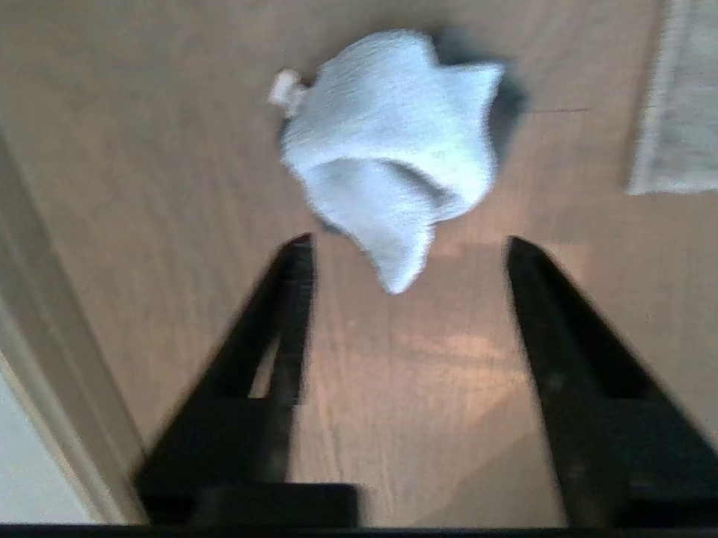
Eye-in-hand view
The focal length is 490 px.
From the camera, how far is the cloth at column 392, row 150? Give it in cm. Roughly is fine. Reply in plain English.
Maybe 23 centimetres.
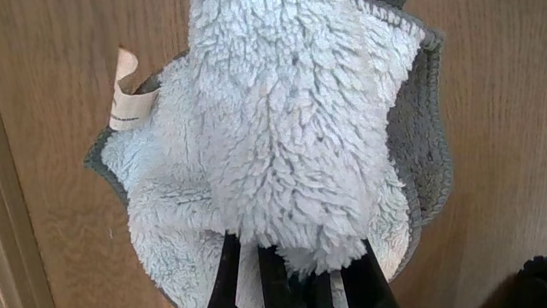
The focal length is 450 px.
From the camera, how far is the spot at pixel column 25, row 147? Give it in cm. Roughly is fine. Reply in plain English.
Maybe 45 centimetres.
